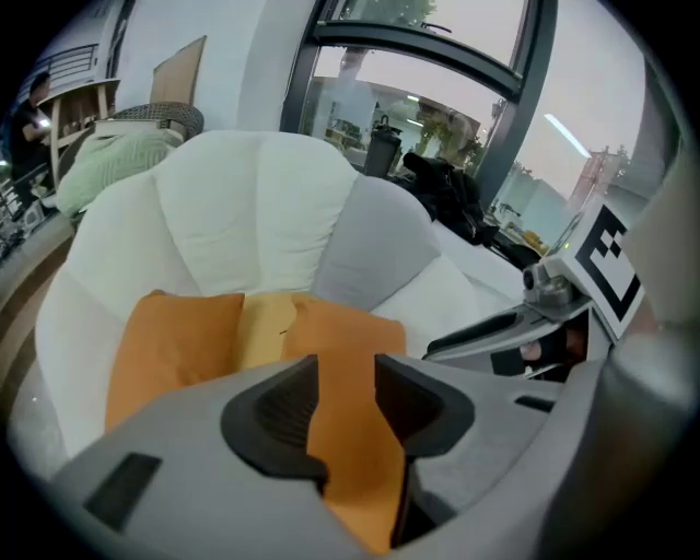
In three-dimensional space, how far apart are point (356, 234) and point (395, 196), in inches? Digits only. 4.9
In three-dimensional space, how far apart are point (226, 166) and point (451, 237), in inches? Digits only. 23.7
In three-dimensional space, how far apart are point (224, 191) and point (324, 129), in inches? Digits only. 39.1
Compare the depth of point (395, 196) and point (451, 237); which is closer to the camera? point (395, 196)
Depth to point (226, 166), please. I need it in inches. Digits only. 10.1
